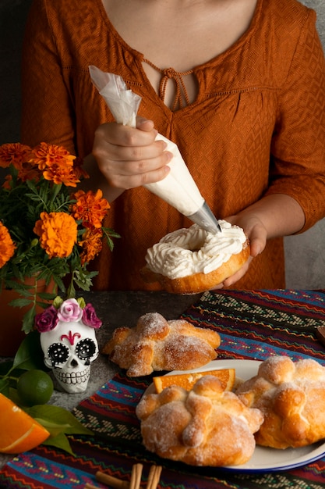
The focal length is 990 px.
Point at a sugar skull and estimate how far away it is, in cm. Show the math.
Pixel: (69, 343)
Endpoints: (65, 301), (73, 392)
Span in the image = √((73 − 65)² + (392 − 301)²) = 91 px
Real span ≈ 9.9 cm
Depth = focal length × real span / span in the image = 990 × 9.9 / 91 = 107.7 cm
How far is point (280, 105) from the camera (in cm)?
141.3
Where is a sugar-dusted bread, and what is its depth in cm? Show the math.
Pixel: (199, 424)
Endpoints: (136, 413), (256, 430)
Span in the image = √((256 − 136)² + (430 − 413)²) = 121 px
Real span ≈ 11.8 cm
Depth = focal length × real span / span in the image = 990 × 11.8 / 121 = 96.5 cm
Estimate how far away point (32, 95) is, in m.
1.42
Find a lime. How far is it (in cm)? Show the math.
Pixel: (34, 387)
Endpoints: (19, 399), (49, 376)
Span in the image = √((49 − 19)² + (399 − 376)²) = 38 px
Real span ≈ 4.0 cm
Depth = focal length × real span / span in the image = 990 × 4.0 / 38 = 104.2 cm
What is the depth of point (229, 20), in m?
1.40
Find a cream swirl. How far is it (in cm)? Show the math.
Pixel: (194, 250)
Endpoints: (146, 262), (245, 237)
Span in the image = √((245 − 146)² + (262 − 237)²) = 102 px
Real span ≈ 12.3 cm
Depth = focal length × real span / span in the image = 990 × 12.3 / 102 = 119.4 cm
